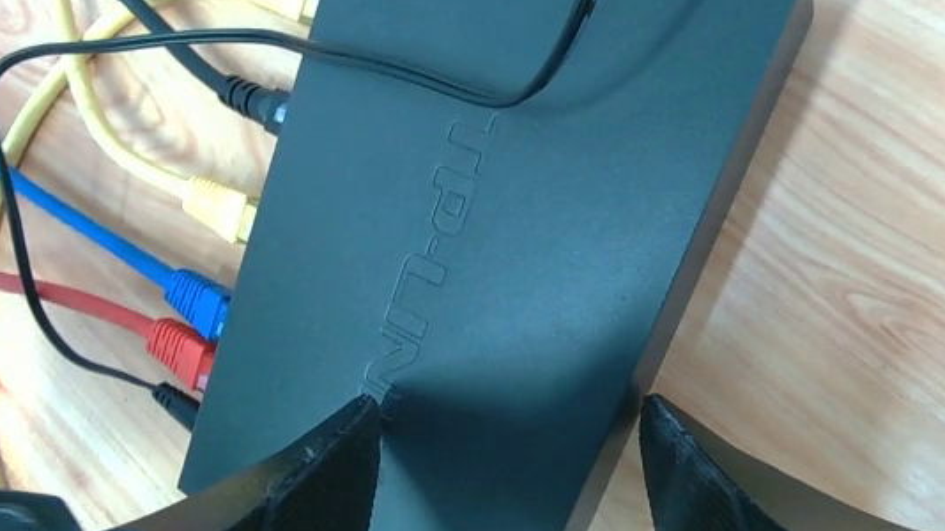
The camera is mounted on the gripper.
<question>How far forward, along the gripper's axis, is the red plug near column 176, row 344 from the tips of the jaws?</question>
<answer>about 36 millimetres</answer>
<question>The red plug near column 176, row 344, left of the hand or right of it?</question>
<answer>left</answer>
